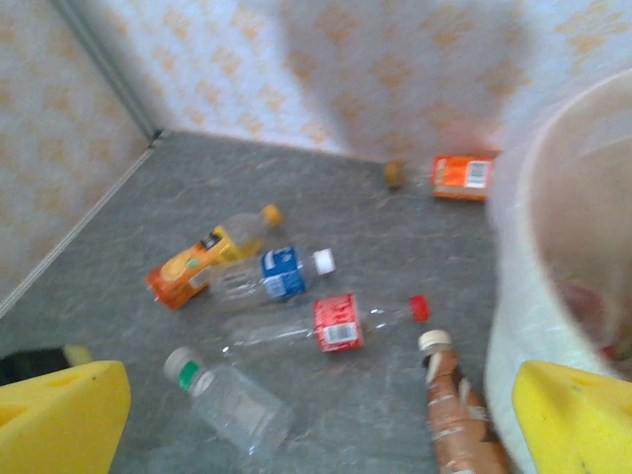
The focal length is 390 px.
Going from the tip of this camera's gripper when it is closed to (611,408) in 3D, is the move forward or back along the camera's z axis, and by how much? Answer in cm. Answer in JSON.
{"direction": "back", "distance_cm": 2.6}

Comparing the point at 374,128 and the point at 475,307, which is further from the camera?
the point at 374,128

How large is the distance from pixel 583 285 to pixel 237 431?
335 millimetres

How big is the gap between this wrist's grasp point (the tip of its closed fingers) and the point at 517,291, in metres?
0.131

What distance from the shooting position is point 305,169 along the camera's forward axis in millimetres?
674

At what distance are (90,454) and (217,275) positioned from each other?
421 millimetres

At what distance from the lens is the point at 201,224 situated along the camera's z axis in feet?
2.113

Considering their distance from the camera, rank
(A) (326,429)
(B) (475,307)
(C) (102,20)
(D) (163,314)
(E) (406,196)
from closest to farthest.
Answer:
(A) (326,429) → (B) (475,307) → (D) (163,314) → (E) (406,196) → (C) (102,20)

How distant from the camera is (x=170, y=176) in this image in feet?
2.437

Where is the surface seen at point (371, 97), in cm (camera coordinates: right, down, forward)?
(7.6, -20.0, 56.5)

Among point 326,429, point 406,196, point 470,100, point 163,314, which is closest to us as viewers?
point 326,429

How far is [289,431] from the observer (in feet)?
1.390

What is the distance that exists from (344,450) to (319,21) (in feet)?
1.703

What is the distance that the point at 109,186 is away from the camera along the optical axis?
801 millimetres

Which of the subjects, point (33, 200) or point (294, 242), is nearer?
point (294, 242)

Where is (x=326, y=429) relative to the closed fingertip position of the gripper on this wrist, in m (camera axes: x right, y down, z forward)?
(0.006, 0.177, 0.324)

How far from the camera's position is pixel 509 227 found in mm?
192

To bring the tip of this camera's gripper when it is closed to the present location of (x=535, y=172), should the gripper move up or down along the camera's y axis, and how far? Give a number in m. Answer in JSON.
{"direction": "up", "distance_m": 0.067}

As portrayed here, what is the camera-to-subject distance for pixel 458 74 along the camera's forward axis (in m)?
0.479

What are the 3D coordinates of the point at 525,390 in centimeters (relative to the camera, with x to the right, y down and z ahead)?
(4.8, 3.7, 8.9)

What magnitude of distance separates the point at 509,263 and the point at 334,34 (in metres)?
0.432

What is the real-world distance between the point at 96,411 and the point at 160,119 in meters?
0.881

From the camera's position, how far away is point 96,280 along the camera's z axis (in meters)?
0.617

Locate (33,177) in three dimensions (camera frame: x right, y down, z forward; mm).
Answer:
(-520, -103, 693)

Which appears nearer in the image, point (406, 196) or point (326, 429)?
point (326, 429)

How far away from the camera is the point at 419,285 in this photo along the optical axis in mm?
496

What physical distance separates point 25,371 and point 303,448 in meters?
0.270
